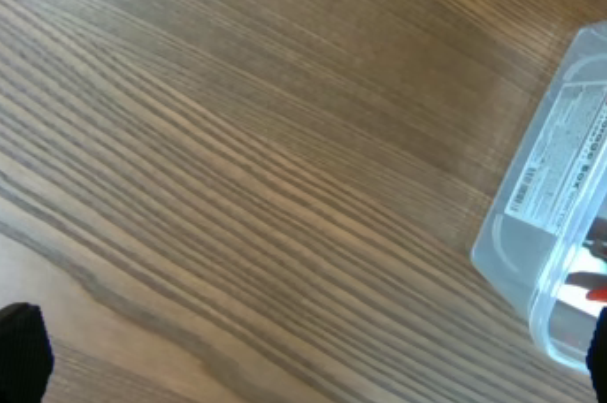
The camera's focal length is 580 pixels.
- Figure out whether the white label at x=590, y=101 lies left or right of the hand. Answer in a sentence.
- Horizontally, the white label at x=590, y=101 is offset from the gripper to the right.
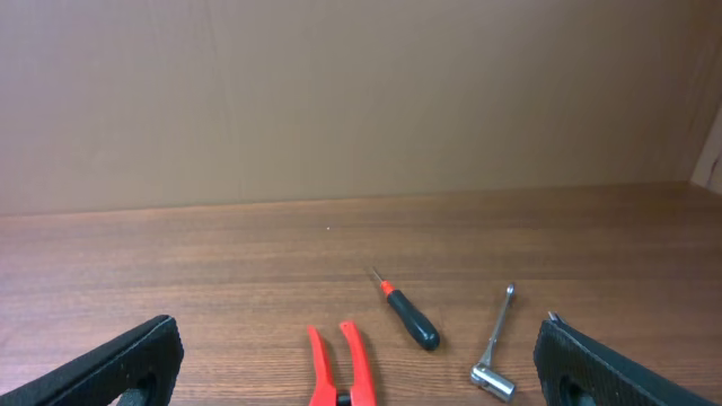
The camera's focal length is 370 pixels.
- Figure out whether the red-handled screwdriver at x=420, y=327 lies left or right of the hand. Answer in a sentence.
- Horizontally, the red-handled screwdriver at x=420, y=327 is offset from the gripper to the right.
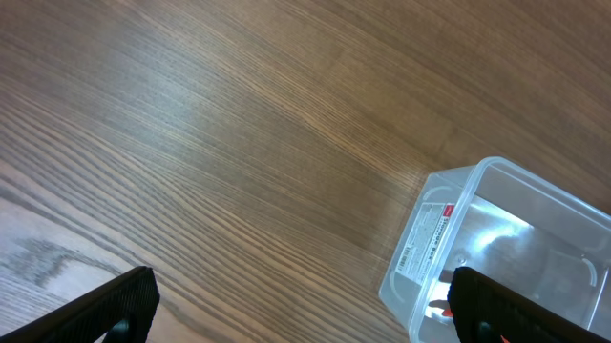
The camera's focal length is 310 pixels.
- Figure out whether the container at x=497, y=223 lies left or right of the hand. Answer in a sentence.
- Horizontally, the container at x=497, y=223 is offset from the gripper to the right.
